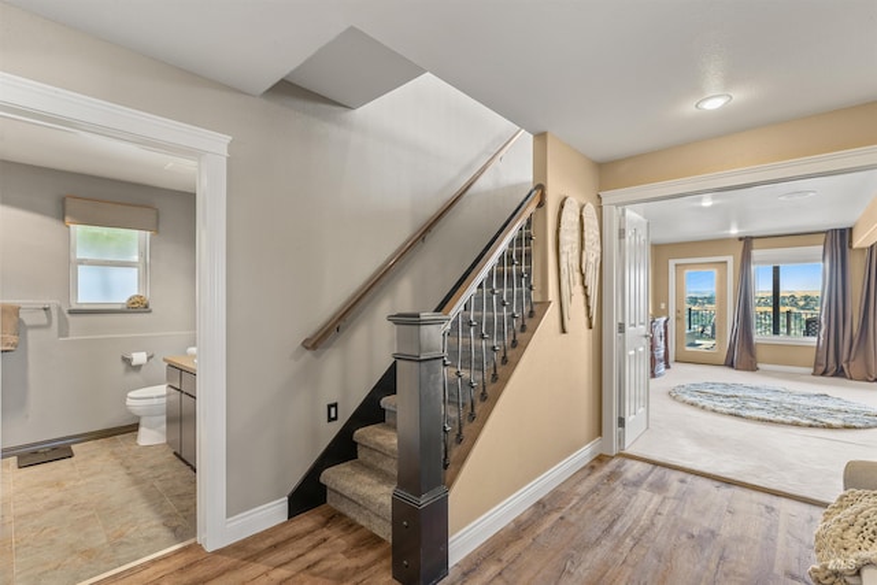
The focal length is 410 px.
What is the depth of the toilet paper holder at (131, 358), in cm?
381.4
